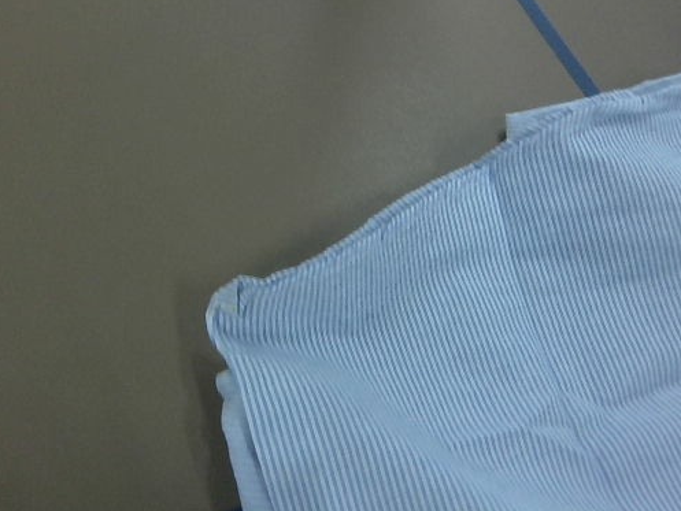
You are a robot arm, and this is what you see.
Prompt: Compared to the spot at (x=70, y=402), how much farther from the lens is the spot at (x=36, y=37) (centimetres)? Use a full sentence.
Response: Along the optical axis, the spot at (x=36, y=37) is offset behind the spot at (x=70, y=402) by 6.8 cm.

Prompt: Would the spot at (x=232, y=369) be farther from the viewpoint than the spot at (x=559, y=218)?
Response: nope

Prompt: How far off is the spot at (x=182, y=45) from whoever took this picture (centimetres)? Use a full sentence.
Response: The distance between the lens and the spot at (x=182, y=45) is 32.1 cm.

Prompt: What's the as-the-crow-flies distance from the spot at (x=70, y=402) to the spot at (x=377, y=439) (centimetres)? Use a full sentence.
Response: Taking depth into account, the spot at (x=70, y=402) and the spot at (x=377, y=439) are 11.8 cm apart.

